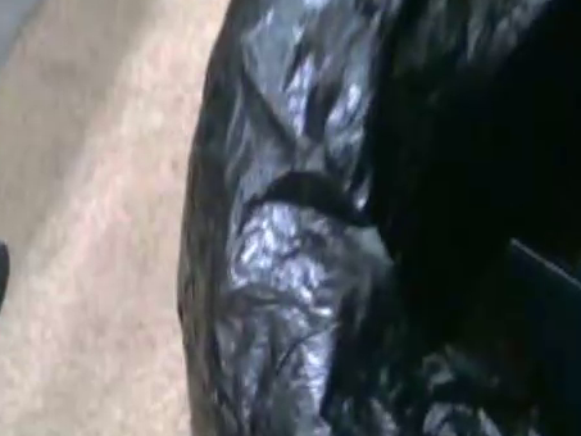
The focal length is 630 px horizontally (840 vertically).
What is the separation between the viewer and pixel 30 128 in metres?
0.430

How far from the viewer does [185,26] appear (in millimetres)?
473

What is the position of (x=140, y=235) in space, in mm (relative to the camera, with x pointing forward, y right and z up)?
(404, -99, -8)

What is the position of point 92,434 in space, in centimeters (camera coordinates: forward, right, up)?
(34.9, -11.4, -9.4)

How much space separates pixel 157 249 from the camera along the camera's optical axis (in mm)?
401

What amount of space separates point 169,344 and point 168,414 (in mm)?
34

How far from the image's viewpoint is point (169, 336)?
1.243 feet

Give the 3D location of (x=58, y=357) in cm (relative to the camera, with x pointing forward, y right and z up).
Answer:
(36.7, -14.2, -6.4)

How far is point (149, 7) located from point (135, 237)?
15.2 centimetres

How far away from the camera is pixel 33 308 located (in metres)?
0.380

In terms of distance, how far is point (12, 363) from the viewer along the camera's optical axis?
36.5 centimetres

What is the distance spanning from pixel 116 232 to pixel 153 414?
9.7 cm

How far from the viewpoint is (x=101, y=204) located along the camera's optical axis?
410 millimetres

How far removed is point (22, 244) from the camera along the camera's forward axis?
15.59 inches

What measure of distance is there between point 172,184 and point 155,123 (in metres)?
0.039

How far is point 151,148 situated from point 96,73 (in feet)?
0.219

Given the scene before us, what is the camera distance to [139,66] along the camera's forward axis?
457mm
